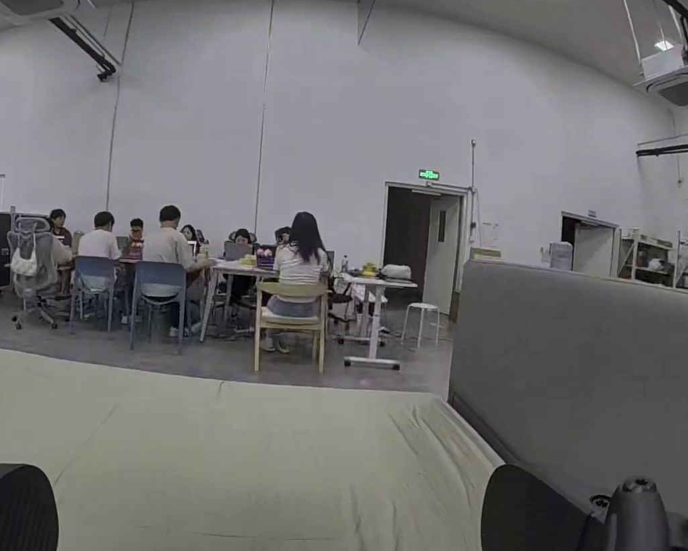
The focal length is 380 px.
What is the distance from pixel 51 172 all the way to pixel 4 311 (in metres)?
3.069

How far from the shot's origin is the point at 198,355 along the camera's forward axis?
3054 mm

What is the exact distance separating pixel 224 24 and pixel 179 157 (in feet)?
8.407

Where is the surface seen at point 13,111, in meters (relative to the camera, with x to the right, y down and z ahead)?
(-5.995, -3.260, 4.833)

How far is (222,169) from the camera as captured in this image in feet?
18.670

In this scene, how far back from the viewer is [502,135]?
6.457 m

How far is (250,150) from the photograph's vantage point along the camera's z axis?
5.743 metres

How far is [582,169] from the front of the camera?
22.474 ft

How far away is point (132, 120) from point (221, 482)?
6415 mm

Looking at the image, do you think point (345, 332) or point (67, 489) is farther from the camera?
point (345, 332)

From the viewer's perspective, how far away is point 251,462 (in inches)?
31.63

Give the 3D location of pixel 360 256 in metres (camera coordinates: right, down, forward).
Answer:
(0.270, -0.302, 6.190)

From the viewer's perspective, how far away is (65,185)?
5.213 metres

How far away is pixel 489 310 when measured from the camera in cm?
113.8

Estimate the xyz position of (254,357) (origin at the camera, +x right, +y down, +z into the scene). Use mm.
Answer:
(-773, 725, 3226)

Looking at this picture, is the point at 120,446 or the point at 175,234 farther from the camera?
the point at 175,234

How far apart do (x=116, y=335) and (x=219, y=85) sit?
443.2 cm

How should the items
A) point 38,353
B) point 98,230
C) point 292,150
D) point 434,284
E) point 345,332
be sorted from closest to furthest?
point 38,353
point 98,230
point 345,332
point 292,150
point 434,284

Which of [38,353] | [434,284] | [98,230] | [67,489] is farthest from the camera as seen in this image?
[434,284]

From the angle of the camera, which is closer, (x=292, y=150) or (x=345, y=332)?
(x=345, y=332)

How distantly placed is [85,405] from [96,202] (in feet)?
19.030

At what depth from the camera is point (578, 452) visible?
2.137ft

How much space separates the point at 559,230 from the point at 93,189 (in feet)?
28.061
